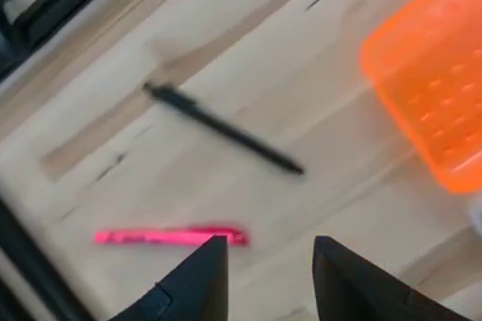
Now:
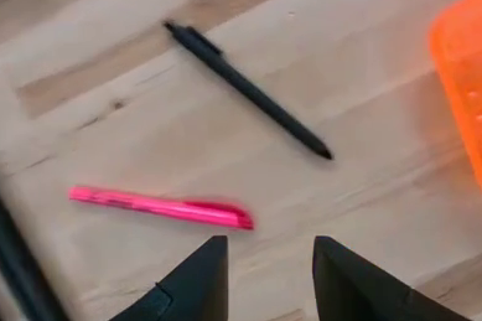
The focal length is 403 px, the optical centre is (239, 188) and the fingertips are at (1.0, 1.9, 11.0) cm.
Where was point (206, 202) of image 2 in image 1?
[205, 227]
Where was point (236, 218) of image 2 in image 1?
[232, 237]
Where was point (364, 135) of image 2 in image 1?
[329, 148]
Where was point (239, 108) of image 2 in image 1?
[218, 143]
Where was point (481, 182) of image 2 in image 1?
[435, 174]
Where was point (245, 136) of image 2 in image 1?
[228, 166]
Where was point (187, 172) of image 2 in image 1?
[186, 204]
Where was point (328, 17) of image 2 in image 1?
[278, 55]
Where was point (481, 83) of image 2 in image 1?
[419, 87]
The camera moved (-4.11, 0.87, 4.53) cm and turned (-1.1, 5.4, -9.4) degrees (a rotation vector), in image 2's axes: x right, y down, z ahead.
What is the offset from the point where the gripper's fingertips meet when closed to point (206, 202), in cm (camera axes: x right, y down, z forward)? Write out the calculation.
In image 1: (205, 227)
Lens distortion: small
With the camera's turn undone = (205, 227) rotated by (1.1, -5.4, 9.4) degrees = (161, 210)
Shift in x = 161 - 206 = -45 px
Pixels from centre = 161 - 239 = -78 px
Depth = (focal length * move right - pixels from centre * move ahead) / shift = (403 * (-4.11) - (-78) * 4.53) / (-45) = (-1656.33 - (-353.34)) / (-45) = -1302.99 / (-45) = 29.0 cm
Right of the camera = (x - centre x) * depth / focal length = (206 - 239) * 29.0 / 403 = -2.4 cm
Down from the camera = (y - centre y) * depth / focal length = (202 - 188) * 29.0 / 403 = 1.0 cm
From the fingertips = (right, down, depth) - fingertips = (-2.4, 1.0, 29.0) - (1.0, 1.9, 11.0) = (-3.4, -0.9, 18.0) cm
Would the fingertips close on that exact spot? no
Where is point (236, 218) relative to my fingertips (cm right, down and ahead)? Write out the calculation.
In image 1: (232, 237)
Lens distortion: small
With the camera's turn undone = (232, 237) rotated by (1.1, -5.4, 9.4) degrees = (187, 225)
Shift in x = 187 - 236 = -49 px
Pixels from centre = 187 - 239 = -52 px
Depth = (focal length * move right - pixels from centre * move ahead) / shift = (403 * (-4.11) - (-52) * 4.53) / (-49) = (-1656.33 - (-235.56)) / (-49) = -1420.77 / (-49) = 29.0 cm
Right of the camera = (x - centre x) * depth / focal length = (236 - 239) * 29.0 / 403 = -0.2 cm
Down from the camera = (y - centre y) * depth / focal length = (218 - 188) * 29.0 / 403 = 2.2 cm
From the fingertips = (right, down, depth) - fingertips = (-0.2, 2.2, 29.0) - (1.0, 1.9, 11.0) = (-1.2, 0.3, 18.0) cm
Would the fingertips close on that exact spot? no
